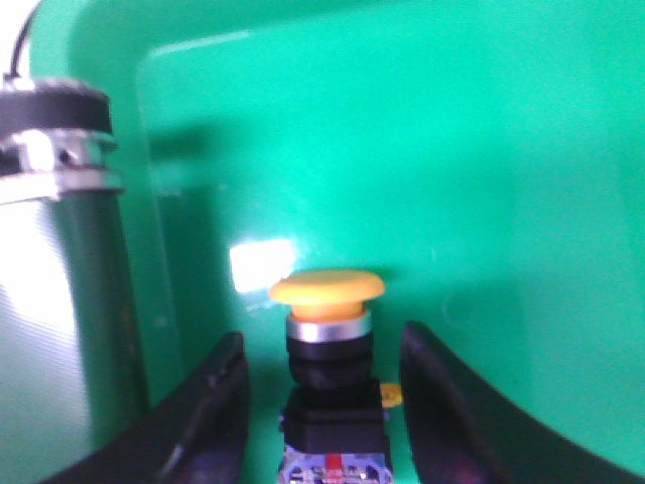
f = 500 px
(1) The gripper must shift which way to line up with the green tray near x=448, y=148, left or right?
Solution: right
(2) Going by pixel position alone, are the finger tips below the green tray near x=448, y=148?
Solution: yes
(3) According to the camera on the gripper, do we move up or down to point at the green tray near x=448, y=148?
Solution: up
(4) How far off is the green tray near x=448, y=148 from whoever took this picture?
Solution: 0.185 metres
